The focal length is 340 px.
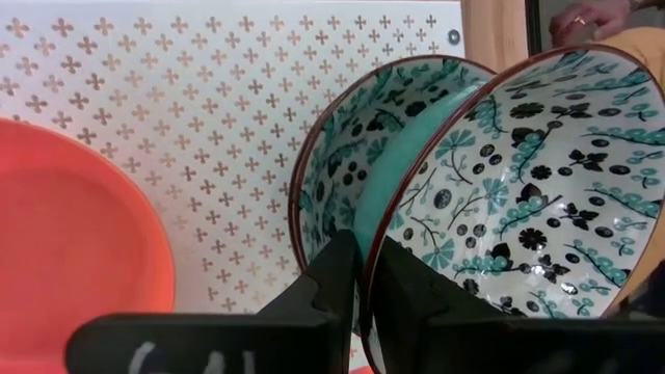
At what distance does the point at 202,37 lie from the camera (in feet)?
0.53

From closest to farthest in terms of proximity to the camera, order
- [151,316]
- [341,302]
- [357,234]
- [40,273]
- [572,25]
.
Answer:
[151,316] < [341,302] < [357,234] < [40,273] < [572,25]

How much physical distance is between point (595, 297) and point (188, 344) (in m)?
0.16

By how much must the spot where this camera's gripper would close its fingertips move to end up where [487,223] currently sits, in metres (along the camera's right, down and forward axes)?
(0.057, -0.004, 0.039)

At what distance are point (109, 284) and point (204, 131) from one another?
8.4 cm

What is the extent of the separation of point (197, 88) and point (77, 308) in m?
0.12

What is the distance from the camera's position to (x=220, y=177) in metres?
0.17

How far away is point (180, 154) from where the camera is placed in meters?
0.16

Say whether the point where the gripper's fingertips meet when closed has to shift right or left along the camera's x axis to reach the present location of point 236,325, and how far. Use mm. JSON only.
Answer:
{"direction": "left", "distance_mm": 20}

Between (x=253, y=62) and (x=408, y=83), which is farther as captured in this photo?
(x=253, y=62)

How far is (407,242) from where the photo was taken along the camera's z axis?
131mm

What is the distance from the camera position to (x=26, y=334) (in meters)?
0.15

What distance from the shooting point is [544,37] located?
0.41 metres

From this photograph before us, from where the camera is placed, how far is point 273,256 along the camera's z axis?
0.18m

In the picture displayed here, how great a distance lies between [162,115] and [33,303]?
0.10 metres

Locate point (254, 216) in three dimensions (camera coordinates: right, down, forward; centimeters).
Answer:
(-4.2, 1.4, 17.6)

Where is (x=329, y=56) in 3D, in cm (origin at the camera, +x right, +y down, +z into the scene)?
(-0.3, -7.3, 18.4)

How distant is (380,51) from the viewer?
19.4 centimetres

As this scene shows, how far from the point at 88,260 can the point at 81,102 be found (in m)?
0.07

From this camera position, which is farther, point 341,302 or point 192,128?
point 192,128

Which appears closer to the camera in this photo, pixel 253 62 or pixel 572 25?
pixel 253 62

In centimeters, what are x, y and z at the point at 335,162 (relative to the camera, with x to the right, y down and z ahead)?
(0.0, -1.0, 12.5)

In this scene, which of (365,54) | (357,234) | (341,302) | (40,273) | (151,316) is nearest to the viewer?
(151,316)

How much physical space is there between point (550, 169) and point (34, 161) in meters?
0.22

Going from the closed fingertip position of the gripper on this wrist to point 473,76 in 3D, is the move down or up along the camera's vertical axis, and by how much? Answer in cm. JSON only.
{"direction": "up", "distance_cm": 6.4}

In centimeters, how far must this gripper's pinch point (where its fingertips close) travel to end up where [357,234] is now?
1.9

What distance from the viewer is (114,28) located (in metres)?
0.15
